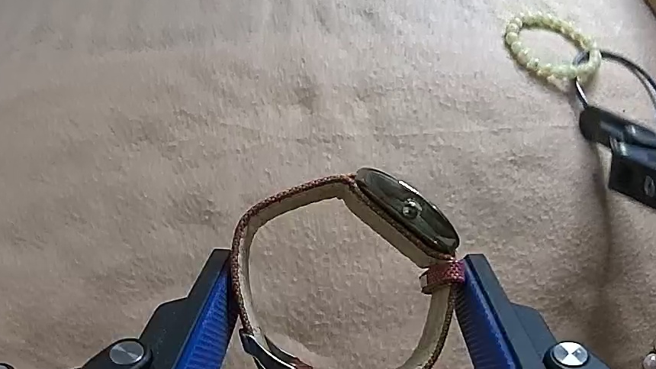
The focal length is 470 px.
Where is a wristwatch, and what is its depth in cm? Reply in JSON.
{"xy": [378, 199], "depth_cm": 10.9}
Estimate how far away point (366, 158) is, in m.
0.217
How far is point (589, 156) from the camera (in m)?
0.226
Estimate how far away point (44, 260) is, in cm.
17.5
